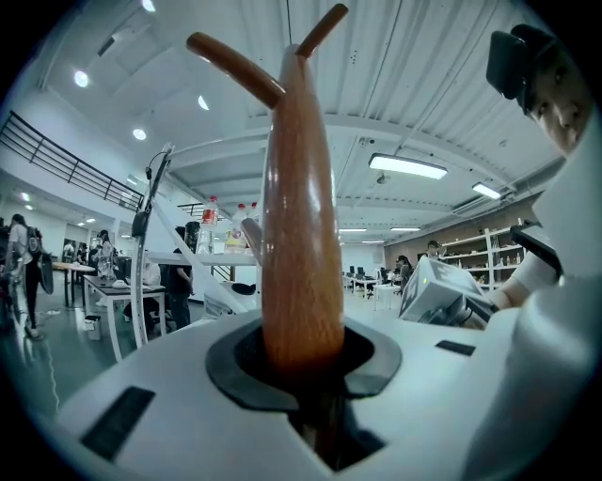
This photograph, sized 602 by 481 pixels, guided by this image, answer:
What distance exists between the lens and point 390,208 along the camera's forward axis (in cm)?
307.4

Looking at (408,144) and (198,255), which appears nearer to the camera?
(198,255)

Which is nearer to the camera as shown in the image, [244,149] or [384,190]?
[244,149]

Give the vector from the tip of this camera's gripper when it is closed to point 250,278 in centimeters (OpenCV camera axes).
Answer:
(-165.2, 128.8, 437.9)

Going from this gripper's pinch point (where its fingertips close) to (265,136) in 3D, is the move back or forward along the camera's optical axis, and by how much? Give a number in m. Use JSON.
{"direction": "forward", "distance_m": 0.364}

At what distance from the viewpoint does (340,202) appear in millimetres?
3031

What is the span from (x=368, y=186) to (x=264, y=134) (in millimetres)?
2606

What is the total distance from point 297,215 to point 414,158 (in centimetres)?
257.4

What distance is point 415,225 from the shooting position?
14.837 ft

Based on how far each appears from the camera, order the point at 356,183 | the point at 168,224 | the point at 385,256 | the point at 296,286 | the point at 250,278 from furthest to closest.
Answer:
the point at 385,256
the point at 250,278
the point at 356,183
the point at 168,224
the point at 296,286

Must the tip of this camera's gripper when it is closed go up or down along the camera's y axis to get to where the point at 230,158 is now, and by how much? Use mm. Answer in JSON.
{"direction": "up", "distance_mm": 397}

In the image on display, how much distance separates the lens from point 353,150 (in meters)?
1.662

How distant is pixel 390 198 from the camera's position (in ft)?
9.882

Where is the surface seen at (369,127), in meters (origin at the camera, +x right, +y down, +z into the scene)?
(0.697, -1.125, 1.132)

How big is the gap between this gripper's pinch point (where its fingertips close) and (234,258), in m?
0.365

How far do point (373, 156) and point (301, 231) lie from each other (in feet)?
5.718

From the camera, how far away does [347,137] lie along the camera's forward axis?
4.789 ft

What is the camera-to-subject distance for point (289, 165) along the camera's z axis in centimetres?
7.2

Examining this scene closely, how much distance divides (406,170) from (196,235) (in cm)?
219.7

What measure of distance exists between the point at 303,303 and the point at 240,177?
769 millimetres

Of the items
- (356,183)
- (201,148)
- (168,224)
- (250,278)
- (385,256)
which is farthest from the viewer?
(385,256)

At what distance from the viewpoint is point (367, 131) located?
3.758ft

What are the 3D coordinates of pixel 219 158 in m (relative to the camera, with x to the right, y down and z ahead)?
(-0.339, -0.339, 0.506)

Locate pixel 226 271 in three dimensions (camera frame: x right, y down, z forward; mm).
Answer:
(-2481, 1101, 4398)

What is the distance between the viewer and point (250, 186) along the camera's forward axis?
0.768 m

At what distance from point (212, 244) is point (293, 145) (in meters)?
0.488

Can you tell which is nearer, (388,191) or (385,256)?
(388,191)
